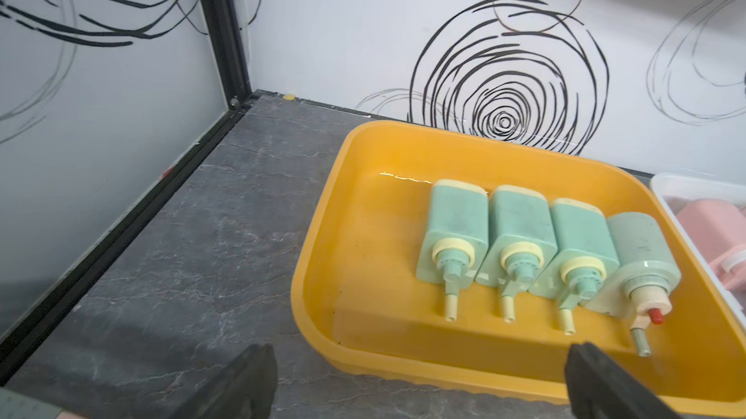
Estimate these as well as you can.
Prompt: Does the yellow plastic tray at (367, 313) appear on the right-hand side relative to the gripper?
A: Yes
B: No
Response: B

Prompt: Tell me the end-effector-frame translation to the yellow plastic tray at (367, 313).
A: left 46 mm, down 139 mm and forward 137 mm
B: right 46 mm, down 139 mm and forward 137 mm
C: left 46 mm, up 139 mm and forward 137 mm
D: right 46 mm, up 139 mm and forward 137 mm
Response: A

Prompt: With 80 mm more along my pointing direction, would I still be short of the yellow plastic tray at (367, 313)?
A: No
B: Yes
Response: B

